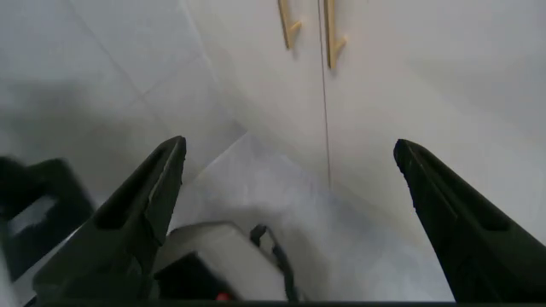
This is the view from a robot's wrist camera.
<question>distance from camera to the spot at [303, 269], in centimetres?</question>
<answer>76.4 centimetres</answer>
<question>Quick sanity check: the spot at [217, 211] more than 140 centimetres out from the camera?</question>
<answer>no</answer>
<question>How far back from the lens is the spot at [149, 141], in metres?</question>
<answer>0.788 metres</answer>
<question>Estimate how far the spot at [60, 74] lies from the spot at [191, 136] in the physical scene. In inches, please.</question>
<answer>14.8 inches</answer>
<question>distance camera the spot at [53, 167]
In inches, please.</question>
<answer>19.0 inches</answer>
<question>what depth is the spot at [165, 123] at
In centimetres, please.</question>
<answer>78.4 centimetres</answer>
